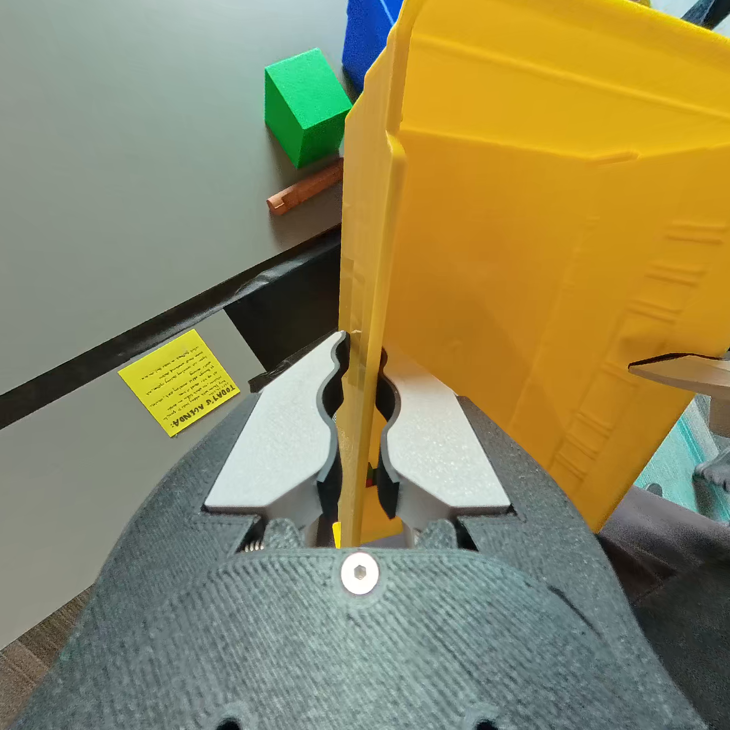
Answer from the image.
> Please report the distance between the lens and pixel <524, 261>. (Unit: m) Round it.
I'd estimate 0.22 m.
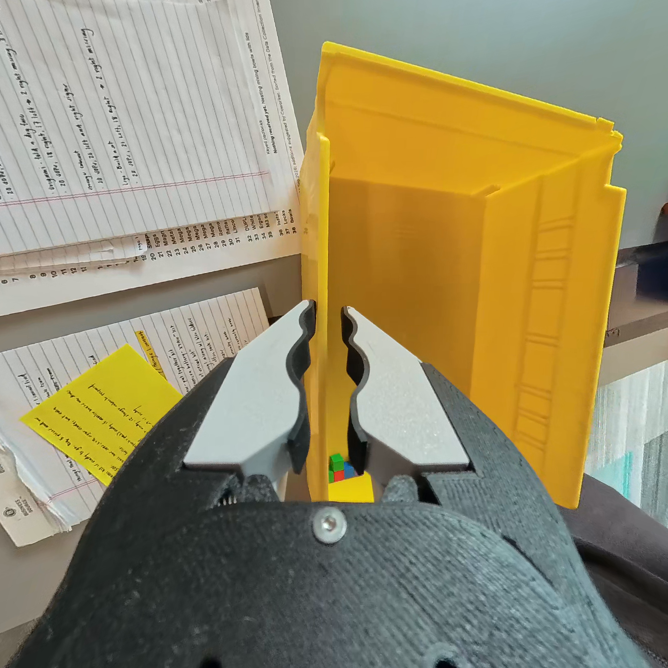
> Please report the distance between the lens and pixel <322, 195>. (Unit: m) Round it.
I'd estimate 0.13 m.
